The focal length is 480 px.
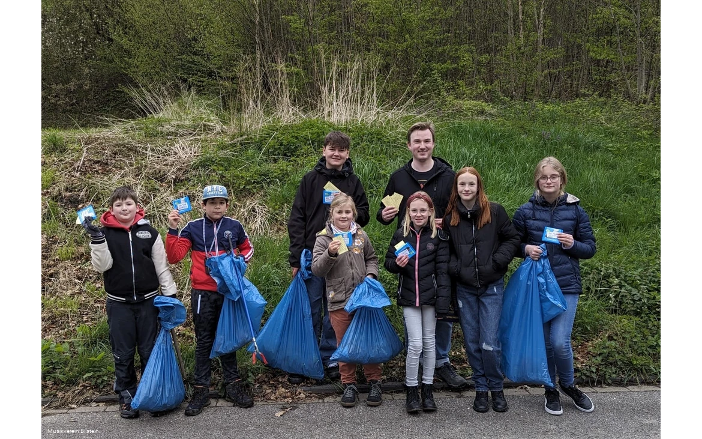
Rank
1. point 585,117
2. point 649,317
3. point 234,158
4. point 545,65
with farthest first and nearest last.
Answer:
point 545,65 > point 585,117 > point 234,158 > point 649,317

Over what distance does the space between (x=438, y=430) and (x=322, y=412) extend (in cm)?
89

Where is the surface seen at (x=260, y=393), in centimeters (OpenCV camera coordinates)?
(-76, 147, 405)

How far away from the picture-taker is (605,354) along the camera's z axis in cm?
441

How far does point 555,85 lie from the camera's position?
13391 mm

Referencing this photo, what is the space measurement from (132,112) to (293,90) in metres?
4.13

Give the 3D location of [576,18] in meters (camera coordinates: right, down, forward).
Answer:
(6.35, -5.66, 13.53)

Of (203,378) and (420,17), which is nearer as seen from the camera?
(203,378)

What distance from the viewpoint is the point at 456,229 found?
12.3ft

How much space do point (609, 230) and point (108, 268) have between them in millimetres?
5922

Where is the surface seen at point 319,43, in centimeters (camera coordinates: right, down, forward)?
(-70, -393, 1074)

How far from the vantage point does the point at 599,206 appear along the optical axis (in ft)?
21.7

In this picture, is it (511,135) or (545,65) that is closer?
(511,135)

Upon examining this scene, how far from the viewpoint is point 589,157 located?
7.86 m

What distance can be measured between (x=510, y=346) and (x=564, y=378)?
507 mm

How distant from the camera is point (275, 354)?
13.1 feet

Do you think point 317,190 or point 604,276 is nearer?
point 317,190

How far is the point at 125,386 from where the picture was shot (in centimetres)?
374

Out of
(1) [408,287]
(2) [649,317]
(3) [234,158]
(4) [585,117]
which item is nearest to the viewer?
(1) [408,287]

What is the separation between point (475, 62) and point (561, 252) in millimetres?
10329

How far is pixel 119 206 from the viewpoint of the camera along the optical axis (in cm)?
366

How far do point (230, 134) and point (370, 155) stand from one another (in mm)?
2480

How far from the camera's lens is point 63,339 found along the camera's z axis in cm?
475
